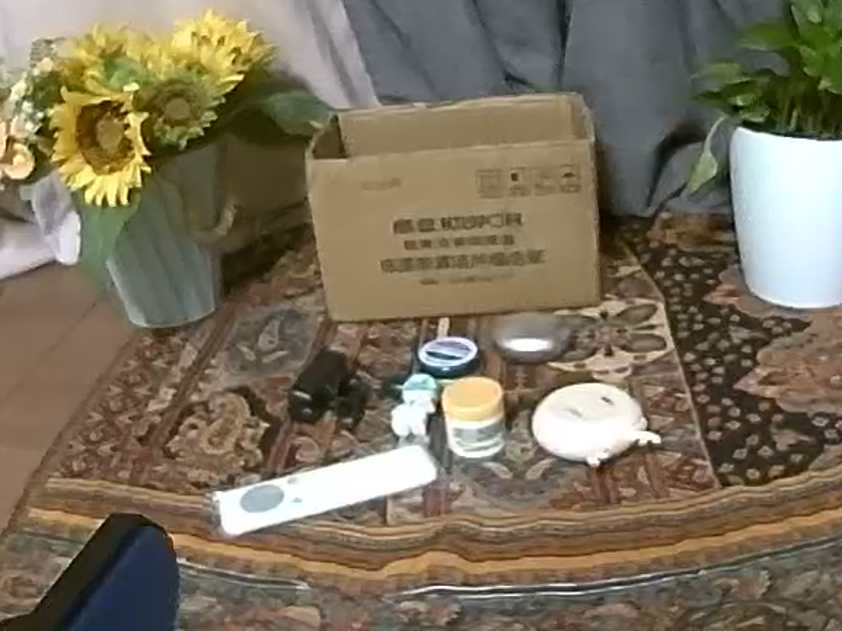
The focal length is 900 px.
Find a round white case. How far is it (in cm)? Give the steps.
Position in the image: (586, 423)
Opposite edges: (536, 444), (638, 403)
Apparent span = √((638 − 536)² + (444 − 403)²) = 110 px
Actual span ≈ 6.9 cm
Distance = focal length × actual span ÷ apparent span = 900 × 6.9 ÷ 110 = 56.5 cm
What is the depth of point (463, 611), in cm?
44.8
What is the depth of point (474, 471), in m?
0.561
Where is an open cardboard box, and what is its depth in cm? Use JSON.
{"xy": [459, 212], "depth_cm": 71.2}
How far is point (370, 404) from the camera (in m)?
0.638
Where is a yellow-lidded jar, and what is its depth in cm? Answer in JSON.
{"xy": [474, 418], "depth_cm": 56.8}
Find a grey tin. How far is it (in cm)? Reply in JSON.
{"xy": [532, 338], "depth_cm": 68.0}
